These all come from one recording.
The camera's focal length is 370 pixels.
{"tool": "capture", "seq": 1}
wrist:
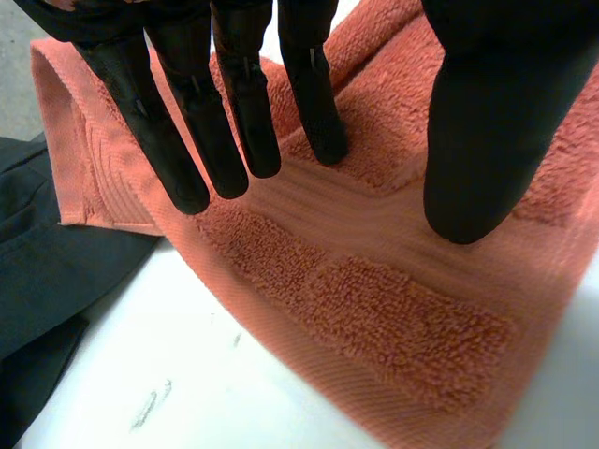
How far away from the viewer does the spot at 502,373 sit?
0.097 m or so.
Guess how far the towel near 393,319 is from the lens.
Depth: 0.117 m.
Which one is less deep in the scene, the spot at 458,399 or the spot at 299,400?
That's the spot at 458,399.
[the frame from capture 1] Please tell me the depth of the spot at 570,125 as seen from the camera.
That's 0.118 m.
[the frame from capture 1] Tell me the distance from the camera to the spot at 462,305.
Its depth is about 0.110 m.
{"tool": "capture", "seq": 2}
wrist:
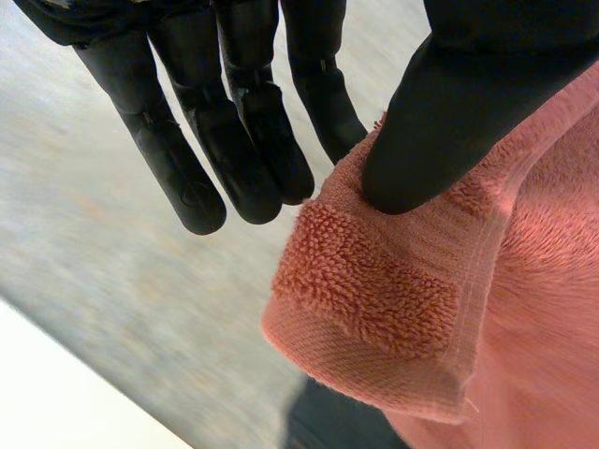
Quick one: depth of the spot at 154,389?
It's about 0.732 m away.
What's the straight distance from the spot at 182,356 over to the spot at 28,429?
Roughly 0.270 m in a straight line.
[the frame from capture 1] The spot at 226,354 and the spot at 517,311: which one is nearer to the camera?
The spot at 517,311 sits closer.
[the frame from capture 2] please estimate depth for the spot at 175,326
It's roughly 0.724 m from the lens.
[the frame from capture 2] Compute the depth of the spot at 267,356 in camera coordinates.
0.785 m or so.
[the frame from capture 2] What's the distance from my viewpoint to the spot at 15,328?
Maybe 0.660 m.
